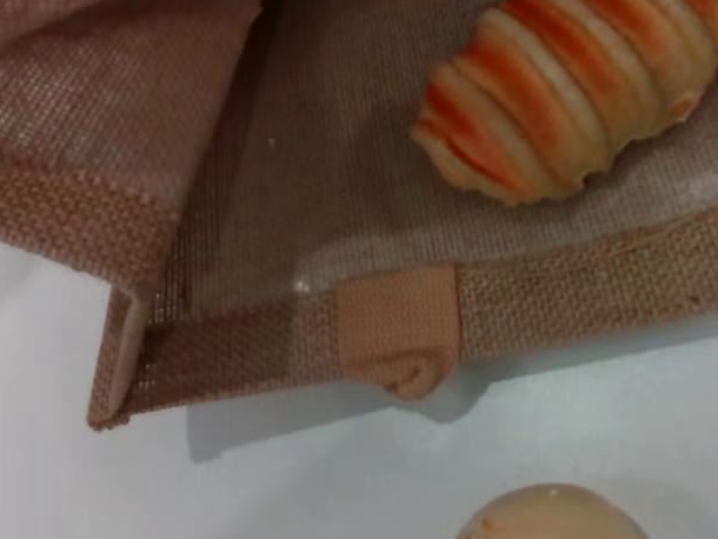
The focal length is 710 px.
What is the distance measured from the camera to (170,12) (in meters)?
0.218

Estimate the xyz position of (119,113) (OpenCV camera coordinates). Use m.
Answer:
(-0.064, -0.042, 0.193)

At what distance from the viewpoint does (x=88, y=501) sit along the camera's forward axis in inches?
11.32

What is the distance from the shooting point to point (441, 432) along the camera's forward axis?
0.241 meters

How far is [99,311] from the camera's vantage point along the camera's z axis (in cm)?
31.6

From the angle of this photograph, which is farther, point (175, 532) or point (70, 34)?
point (175, 532)

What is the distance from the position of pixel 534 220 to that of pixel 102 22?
0.140 m

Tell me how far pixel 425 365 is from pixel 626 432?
0.219 ft

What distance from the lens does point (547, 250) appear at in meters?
0.222

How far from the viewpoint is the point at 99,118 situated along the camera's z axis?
18.9cm

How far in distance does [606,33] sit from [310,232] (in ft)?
0.362

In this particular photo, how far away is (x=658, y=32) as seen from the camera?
0.197 m

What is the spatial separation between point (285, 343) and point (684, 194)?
12.9 centimetres

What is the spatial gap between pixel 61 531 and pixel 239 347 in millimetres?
130

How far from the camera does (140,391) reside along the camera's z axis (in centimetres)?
22.1

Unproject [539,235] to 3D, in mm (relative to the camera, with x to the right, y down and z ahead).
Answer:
(57, -11, 225)

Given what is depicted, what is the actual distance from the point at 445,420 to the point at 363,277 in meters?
0.057

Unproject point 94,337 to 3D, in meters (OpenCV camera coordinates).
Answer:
(-0.114, 0.029, 0.313)

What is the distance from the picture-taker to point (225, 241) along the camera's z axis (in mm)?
245
